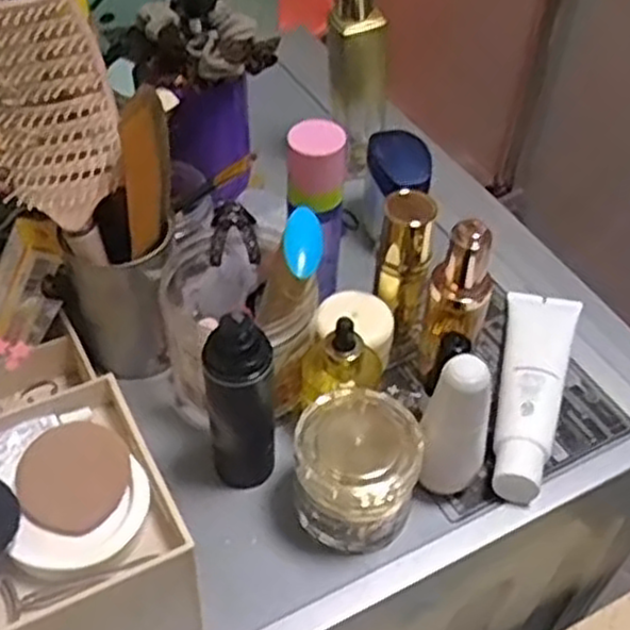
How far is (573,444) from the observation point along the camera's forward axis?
0.543m

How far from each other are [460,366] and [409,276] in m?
0.128

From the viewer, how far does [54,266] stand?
20.70 inches

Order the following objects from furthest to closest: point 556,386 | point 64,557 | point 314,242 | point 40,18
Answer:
point 556,386 → point 314,242 → point 40,18 → point 64,557

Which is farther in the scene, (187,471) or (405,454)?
(187,471)

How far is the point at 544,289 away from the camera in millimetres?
642

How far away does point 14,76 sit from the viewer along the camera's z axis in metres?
0.450

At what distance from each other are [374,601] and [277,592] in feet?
0.185

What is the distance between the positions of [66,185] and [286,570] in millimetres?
261

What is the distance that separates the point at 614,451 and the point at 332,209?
244 millimetres

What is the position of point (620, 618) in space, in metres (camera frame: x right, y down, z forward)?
(0.257, 0.256, 0.689)

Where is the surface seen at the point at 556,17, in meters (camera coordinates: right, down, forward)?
(0.648, -0.800, 2.277)

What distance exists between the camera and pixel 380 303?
0.560 meters

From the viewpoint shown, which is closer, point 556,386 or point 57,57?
point 57,57

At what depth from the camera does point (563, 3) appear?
7.320ft

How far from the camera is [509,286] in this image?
0.649 meters

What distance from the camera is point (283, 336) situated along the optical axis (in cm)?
50.7

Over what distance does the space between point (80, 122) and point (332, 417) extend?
22.2 cm

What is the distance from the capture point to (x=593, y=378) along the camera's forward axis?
583 mm

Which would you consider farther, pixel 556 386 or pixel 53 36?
pixel 556 386

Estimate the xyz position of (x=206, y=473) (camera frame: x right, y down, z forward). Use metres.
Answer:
(-0.070, 0.103, 0.524)

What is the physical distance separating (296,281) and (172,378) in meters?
0.132

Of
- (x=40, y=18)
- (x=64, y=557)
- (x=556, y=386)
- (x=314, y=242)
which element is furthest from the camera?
(x=556, y=386)
